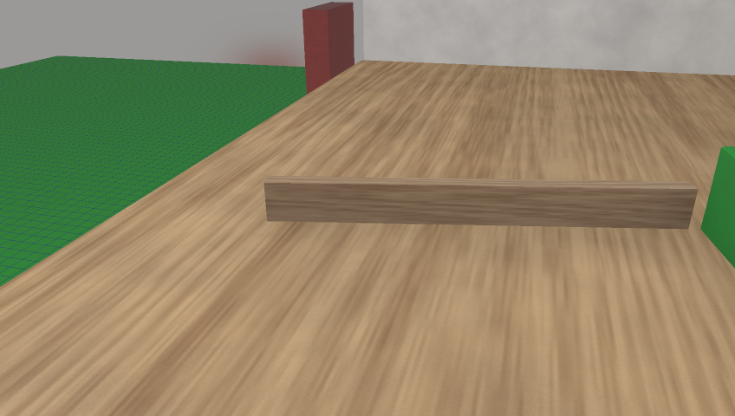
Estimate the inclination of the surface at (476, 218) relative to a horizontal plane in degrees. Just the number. 90
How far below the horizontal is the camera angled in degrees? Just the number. 24
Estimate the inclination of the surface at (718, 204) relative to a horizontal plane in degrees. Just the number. 90
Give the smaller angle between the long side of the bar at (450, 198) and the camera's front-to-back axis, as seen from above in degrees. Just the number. 86
